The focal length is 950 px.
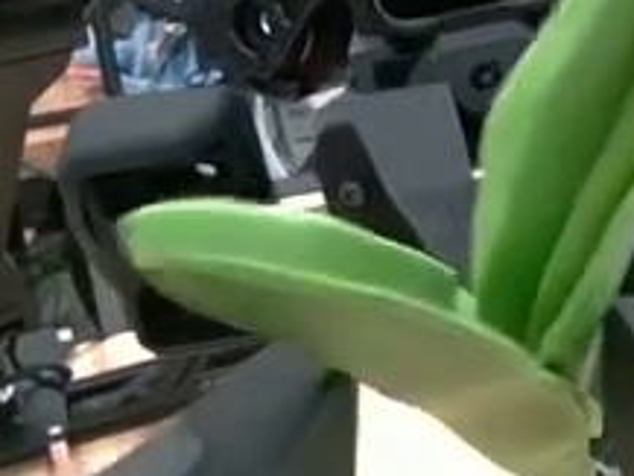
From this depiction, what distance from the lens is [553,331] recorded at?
0.313 ft

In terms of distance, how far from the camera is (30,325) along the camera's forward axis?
2.314 ft

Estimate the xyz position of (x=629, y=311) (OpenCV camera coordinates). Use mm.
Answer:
(33, 8, 99)

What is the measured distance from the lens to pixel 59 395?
2.490 feet

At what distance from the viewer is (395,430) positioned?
27.09 inches

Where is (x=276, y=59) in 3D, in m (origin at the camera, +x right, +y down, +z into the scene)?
(-0.013, -0.060, 0.320)

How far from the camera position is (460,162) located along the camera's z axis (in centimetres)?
18.0

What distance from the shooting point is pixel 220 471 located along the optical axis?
6.8 centimetres

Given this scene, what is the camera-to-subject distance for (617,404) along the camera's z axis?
98 mm

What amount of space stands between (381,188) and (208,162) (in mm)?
52

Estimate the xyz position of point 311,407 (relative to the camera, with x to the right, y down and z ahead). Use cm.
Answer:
(0.0, 1.4, 7.9)

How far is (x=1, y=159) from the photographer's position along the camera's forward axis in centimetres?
58.7

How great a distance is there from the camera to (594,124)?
8.7 centimetres
